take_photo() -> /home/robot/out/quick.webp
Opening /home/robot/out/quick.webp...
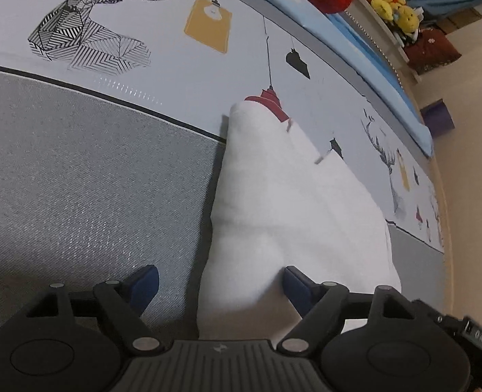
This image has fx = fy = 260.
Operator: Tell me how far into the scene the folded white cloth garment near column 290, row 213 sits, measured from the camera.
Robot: 18.4 centimeters
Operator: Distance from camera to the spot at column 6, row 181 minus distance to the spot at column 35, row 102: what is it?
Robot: -2.2 centimeters
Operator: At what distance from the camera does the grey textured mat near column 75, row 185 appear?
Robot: 14.1 centimeters
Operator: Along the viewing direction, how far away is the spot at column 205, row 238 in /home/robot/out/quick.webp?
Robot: 19.2 centimeters
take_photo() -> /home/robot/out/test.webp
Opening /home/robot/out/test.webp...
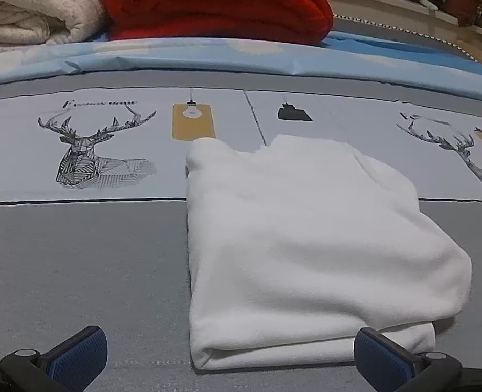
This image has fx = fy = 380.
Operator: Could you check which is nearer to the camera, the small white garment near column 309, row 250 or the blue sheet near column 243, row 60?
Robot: the small white garment
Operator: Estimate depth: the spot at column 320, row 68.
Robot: 80.1 centimeters
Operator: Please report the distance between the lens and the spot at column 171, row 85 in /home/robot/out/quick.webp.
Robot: 21.2 centimeters
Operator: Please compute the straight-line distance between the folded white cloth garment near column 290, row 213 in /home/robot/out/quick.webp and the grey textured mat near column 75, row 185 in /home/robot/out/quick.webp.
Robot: 15.2 centimeters
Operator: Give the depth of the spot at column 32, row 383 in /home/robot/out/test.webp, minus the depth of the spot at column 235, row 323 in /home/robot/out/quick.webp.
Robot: -7.3 centimeters
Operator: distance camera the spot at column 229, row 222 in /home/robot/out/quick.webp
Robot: 17.0 centimeters
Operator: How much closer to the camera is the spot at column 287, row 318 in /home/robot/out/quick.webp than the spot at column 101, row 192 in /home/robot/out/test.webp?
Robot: 26.4 centimeters
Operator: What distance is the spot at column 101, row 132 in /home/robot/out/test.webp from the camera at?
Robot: 52.5 centimeters
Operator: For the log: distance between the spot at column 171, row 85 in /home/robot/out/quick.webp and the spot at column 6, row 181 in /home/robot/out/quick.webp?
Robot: 16.2 centimeters
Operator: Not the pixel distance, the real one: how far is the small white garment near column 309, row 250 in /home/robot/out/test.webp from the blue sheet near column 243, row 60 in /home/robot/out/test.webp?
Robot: 58.3 centimeters
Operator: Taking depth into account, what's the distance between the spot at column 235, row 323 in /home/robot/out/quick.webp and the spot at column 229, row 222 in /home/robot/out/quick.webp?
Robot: 6.7 centimeters
